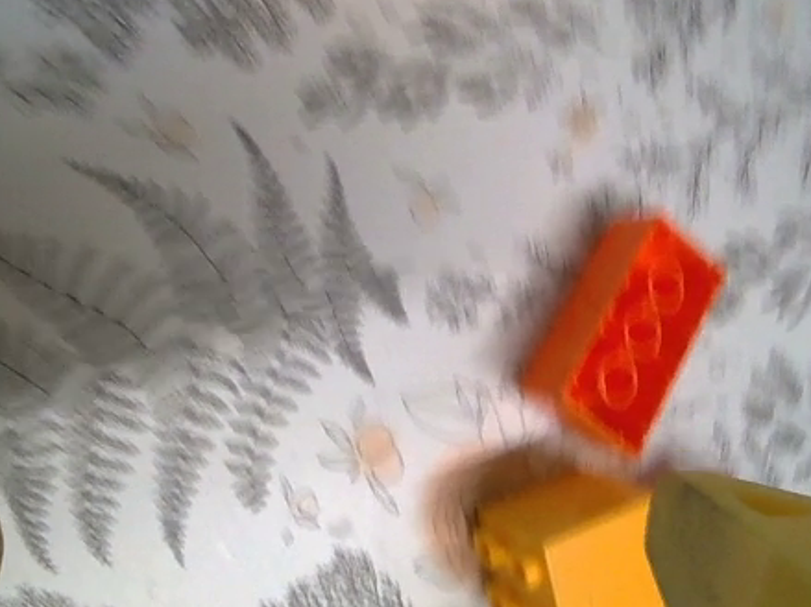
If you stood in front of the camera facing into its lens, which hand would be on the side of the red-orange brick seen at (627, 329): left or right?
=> left
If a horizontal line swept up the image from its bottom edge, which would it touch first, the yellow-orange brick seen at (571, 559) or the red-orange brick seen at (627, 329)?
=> the yellow-orange brick
